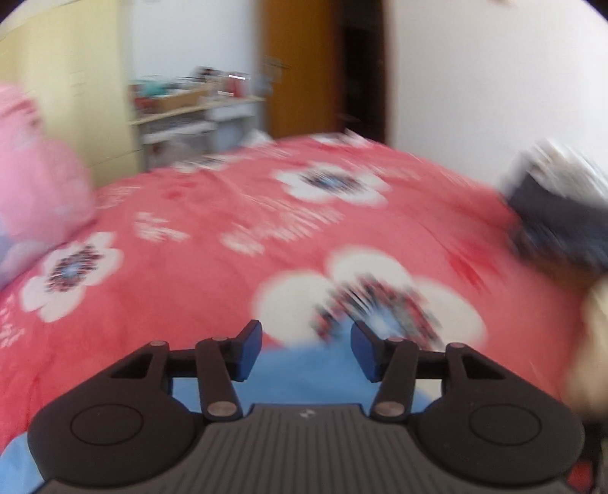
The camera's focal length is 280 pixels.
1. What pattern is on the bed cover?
It has large white flowers with dark, speckled centers on a red background.
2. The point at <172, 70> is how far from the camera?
161.2 cm
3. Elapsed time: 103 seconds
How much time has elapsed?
103 seconds have elapsed.
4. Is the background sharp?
No, it's blurry.
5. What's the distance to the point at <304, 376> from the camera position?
21.4 cm
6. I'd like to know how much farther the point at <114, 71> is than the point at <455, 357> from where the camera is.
100.4 cm
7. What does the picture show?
A black gripper is in front of a bed with a red floral cover, with a cluttered desk and a wooden door in the background.
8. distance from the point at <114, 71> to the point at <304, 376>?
184.1 cm
